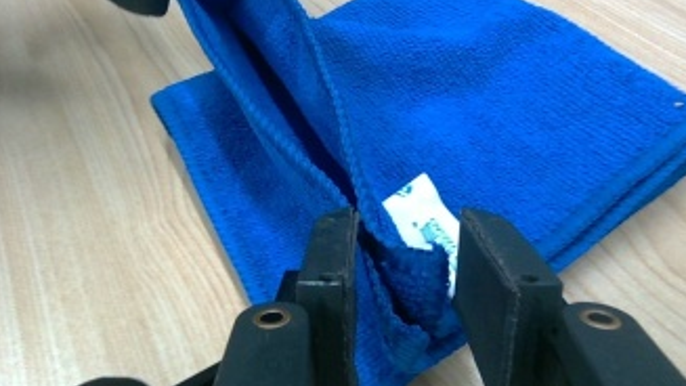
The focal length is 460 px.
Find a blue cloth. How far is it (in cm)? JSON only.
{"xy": [441, 82], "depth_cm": 16.4}
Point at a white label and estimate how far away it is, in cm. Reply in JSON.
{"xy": [426, 223], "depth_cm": 12.9}
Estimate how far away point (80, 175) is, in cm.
18.6
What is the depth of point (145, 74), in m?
0.22
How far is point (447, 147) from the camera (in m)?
0.15
